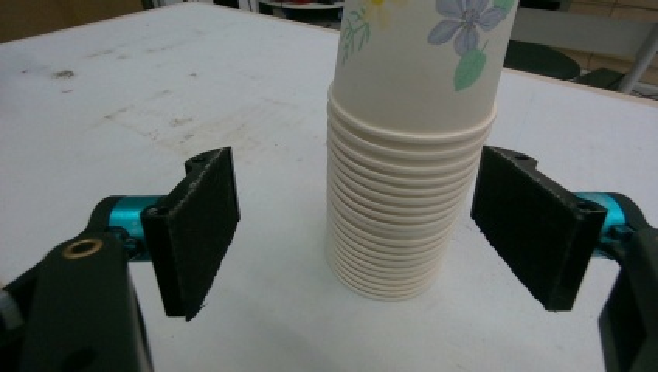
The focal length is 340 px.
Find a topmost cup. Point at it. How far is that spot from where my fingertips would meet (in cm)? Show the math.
Where the fingertips would meet: pixel (355, 205), depth ≈ 11.2 cm
Topmost cup: pixel (419, 62), depth ≈ 10.8 cm
Forward = object depth - fingertip depth = 10.8 - 11.2 = -0.4 cm
Right of the fingertips ≈ 2.0 cm
Down from the fingertips ≈ -4.6 cm
Distance = sqrt(forward^2 + right^2 + down^2) = sqrt((-0.4)^2 + 2.0^2 + (-4.6)^2) = 5.0 cm
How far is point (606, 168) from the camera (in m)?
0.29
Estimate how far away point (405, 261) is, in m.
0.17
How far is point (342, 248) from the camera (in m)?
0.18
